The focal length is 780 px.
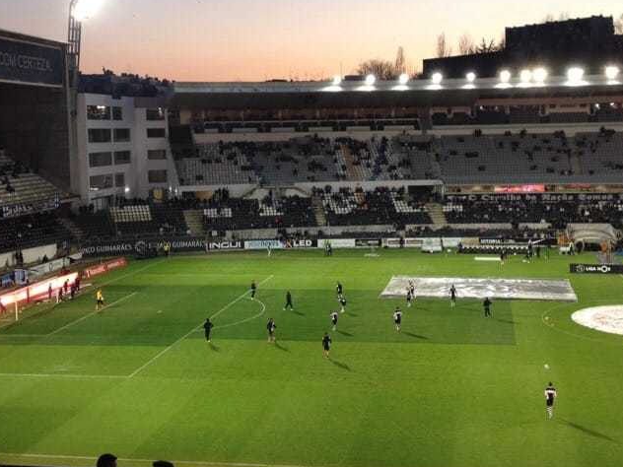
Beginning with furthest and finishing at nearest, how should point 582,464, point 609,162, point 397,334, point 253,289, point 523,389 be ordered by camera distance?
point 609,162 → point 253,289 → point 397,334 → point 523,389 → point 582,464

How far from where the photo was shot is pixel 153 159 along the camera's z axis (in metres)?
72.1

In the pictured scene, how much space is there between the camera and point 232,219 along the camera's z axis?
67.0 metres

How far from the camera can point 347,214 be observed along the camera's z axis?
6805 centimetres

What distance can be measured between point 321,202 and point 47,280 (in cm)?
2932

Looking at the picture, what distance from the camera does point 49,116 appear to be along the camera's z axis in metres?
60.9

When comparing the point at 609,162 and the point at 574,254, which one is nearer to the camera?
the point at 574,254

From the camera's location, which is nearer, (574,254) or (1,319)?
(1,319)

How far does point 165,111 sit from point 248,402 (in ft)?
168

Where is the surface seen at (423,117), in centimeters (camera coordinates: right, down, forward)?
(1127, -1167, 7796)

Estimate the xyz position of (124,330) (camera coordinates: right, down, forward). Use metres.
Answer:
(-8.71, 4.50, 37.04)

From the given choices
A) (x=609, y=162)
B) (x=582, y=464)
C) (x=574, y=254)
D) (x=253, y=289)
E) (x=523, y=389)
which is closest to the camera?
(x=582, y=464)

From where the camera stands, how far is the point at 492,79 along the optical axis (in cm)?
7013

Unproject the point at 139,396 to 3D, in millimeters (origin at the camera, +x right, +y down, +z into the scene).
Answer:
(-5907, 5583, 27410)

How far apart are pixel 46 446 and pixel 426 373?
13168mm

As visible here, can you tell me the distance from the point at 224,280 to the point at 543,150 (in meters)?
37.4

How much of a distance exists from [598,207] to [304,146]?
91.8ft

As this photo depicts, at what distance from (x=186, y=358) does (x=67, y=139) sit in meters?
34.4

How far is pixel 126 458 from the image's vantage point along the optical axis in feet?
71.9

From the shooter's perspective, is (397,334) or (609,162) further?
(609,162)

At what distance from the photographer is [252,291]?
44.3m

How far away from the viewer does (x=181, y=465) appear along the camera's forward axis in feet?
70.1

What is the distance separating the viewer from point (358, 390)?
27143 mm
